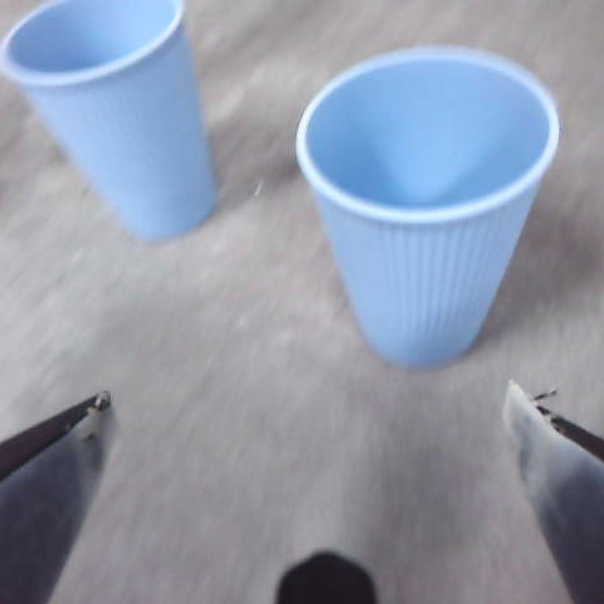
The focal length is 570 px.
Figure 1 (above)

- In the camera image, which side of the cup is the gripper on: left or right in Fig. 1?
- Left.
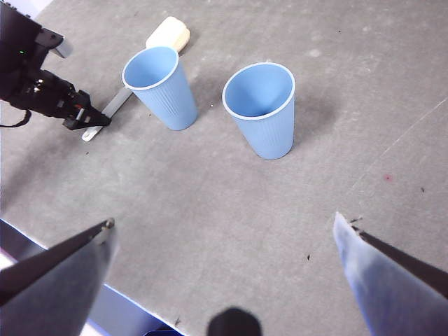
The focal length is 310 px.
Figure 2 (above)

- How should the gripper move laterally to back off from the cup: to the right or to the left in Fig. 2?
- Right.
